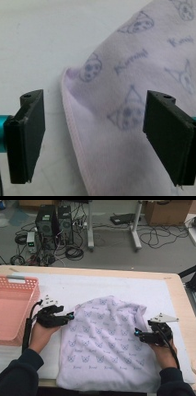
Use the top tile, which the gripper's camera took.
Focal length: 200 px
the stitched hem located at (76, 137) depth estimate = 14.0 cm.
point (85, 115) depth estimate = 15.7 cm.
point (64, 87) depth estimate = 17.0 cm.
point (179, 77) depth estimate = 16.6 cm.
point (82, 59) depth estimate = 21.9 cm.
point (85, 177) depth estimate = 12.3 cm.
